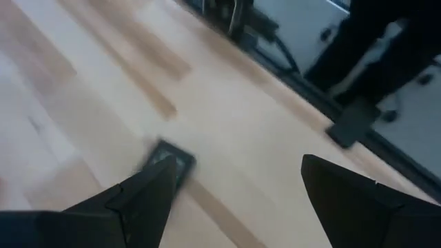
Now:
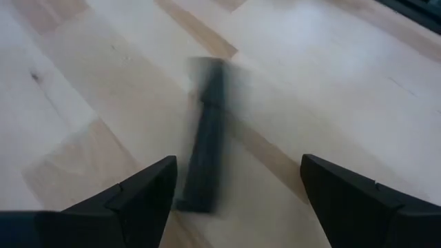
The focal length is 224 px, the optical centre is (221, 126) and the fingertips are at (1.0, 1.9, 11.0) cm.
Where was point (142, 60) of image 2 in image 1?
[112, 116]
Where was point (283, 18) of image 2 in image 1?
[213, 88]
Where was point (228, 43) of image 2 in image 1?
[171, 104]
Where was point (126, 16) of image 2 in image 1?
[103, 81]
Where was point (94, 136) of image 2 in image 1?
[75, 169]
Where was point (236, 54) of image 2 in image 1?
[176, 113]
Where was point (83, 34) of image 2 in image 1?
[72, 94]
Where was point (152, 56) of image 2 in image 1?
[119, 113]
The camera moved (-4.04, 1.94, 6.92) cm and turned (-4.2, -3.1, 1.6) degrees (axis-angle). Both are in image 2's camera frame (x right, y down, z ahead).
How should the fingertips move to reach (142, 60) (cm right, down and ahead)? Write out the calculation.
Match in image 1: (112, 116)
Lens distortion: small
With the camera's turn undone = (112, 116) rotated by (4.2, 3.1, -1.6) degrees = (126, 103)
Parallax in y = 103 - 60 = 43 px
Pixels from centre = 103 - 126 = -23 px
Depth = (focal length * move down - pixels from centre * move ahead) / parallax = (224 * 1.94 - (-23) * 6.92) / 43 = (434.56 - (-159.16)) / 43 = 593.72 / 43 = 13.8 cm
Right of the camera = (x - centre x) * depth / focal length = (142 - 221) * 13.8 / 224 = -4.9 cm
Down from the camera = (y - centre y) * depth / focal length = (60 - 126) * 13.8 / 224 = -4.1 cm
From the fingertips = (right, down, depth) - fingertips = (-4.9, -4.1, 13.8) - (1.0, 1.9, 11.0) = (-5.9, -6.0, 2.8) cm
If I closed now, would that point be between the fingertips? no
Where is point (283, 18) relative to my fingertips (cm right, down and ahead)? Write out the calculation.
Match in image 1: (213, 88)
Lens distortion: small
With the camera's turn undone = (213, 88) rotated by (4.2, 3.1, -1.6) degrees = (224, 71)
Parallax in x = 224 - 283 = -59 px
Pixels from centre = 224 - 221 = 3 px
Depth = (focal length * move right - pixels from centre * move ahead) / parallax = (224 * (-4.04) - 3 * 6.92) / (-59) = (-904.96 - 20.76) / (-59) = -925.72 / (-59) = 15.7 cm
Right of the camera = (x - centre x) * depth / focal length = (283 - 221) * 15.7 / 224 = 4.3 cm
Down from the camera = (y - centre y) * depth / focal length = (18 - 126) * 15.7 / 224 = -7.6 cm
From the fingertips = (right, down, depth) - fingertips = (4.3, -7.6, 15.7) - (1.0, 1.9, 11.0) = (3.3, -9.5, 4.7) cm
If I closed now, would that point be between the fingertips? no
